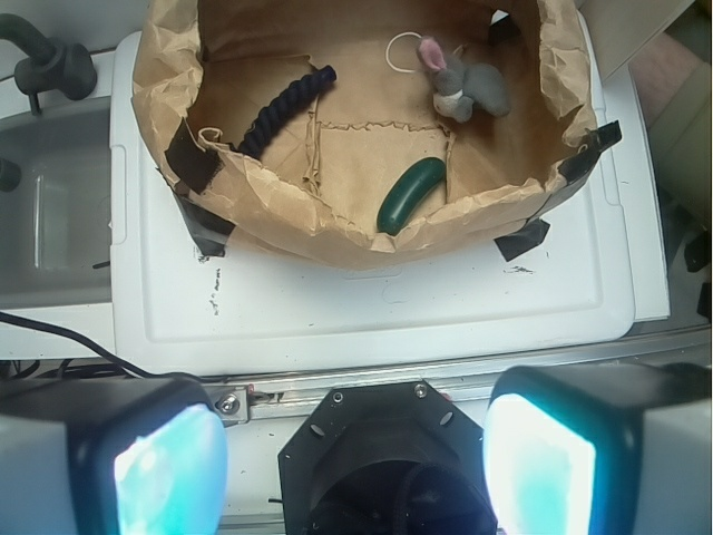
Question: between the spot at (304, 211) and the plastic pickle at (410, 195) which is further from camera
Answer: I think the plastic pickle at (410, 195).

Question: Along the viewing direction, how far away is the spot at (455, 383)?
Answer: Maybe 27.2 cm.

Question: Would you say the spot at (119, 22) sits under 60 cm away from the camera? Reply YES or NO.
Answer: YES

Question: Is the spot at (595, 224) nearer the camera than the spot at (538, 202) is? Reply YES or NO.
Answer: NO

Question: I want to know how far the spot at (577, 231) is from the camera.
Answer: About 28.1 cm.

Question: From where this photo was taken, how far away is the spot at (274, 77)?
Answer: 29.3 cm, roughly.

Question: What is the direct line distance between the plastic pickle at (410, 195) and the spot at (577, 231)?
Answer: Just about 13.9 cm.

